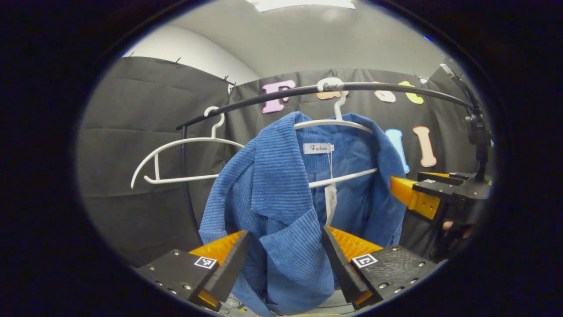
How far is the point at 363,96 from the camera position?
28.83 inches

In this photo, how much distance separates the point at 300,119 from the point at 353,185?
162mm

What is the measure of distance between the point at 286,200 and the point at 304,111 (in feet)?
2.95

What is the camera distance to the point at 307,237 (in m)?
0.12

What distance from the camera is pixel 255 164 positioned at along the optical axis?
14.5 centimetres

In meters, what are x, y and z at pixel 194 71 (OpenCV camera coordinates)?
(-0.779, -0.900, 0.826)

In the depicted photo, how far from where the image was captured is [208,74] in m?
0.97

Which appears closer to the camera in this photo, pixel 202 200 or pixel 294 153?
pixel 294 153

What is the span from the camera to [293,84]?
0.96m

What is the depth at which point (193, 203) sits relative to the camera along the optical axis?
0.77 metres

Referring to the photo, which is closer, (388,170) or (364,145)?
(388,170)

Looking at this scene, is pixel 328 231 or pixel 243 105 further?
pixel 243 105

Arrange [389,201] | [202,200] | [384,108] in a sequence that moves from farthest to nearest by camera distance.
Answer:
[202,200] → [384,108] → [389,201]

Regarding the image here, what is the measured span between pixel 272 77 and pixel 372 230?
4.457ft

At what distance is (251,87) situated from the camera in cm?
112.2

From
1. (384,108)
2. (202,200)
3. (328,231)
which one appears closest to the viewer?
(328,231)

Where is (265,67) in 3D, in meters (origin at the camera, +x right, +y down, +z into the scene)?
(-0.293, -1.973, 2.062)

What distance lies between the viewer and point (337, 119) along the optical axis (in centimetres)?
20.2

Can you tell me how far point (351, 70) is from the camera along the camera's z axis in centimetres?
80.0

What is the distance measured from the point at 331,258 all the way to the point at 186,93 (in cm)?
126.2

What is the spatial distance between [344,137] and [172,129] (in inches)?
38.80

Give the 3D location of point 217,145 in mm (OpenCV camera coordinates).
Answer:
(-505, -139, 1028)

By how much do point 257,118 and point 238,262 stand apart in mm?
1060
